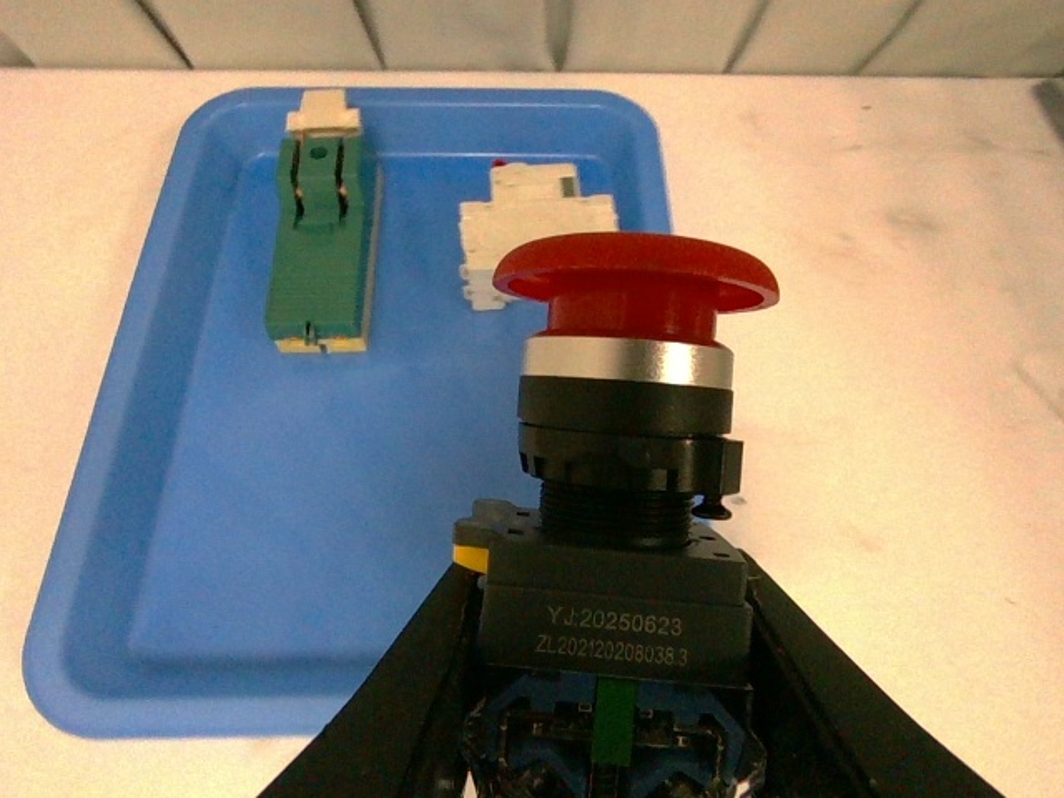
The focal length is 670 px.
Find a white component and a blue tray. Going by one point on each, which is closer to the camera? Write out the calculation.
White component: pixel (323, 115), depth ≈ 33.3 cm
Blue tray: pixel (263, 502), depth ≈ 29.5 cm
Compare the depths: 29.5 < 33.3
Closer to the camera: blue tray
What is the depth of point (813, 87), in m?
0.425
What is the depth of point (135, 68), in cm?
41.1
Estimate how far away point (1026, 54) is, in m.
0.415
